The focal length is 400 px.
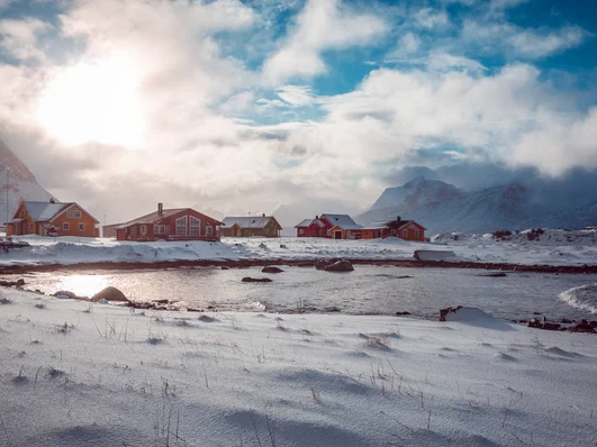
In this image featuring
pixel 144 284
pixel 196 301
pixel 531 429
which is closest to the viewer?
pixel 531 429

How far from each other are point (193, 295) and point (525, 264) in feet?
88.8

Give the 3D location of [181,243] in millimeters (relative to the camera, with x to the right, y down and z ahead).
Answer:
(-11375, 1934, 39408)

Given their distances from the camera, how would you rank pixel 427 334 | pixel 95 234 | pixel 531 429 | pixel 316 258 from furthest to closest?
pixel 95 234 → pixel 316 258 → pixel 427 334 → pixel 531 429

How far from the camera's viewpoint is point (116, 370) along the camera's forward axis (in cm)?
410

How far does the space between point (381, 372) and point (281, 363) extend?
1.16 m

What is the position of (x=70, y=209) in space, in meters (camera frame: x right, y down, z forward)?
(-30.93, -1.88, 55.18)

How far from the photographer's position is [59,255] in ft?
92.1

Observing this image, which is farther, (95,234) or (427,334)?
(95,234)

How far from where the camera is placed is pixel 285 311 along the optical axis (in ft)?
40.0

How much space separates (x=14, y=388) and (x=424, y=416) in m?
3.53

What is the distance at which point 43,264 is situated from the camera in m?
25.3

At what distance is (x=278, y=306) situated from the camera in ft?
43.8

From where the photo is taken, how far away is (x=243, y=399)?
349 centimetres

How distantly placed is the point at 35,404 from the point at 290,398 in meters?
2.05

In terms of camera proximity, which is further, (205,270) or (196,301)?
(205,270)

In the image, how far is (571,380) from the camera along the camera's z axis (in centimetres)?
478

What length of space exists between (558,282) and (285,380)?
72.2 ft

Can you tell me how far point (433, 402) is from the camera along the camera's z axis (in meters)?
3.66

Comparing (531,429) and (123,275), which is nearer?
(531,429)

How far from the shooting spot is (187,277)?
72.0 feet

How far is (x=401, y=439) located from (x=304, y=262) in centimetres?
2970

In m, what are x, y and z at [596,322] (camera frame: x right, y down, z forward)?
(7.49, 2.51, 9.94)
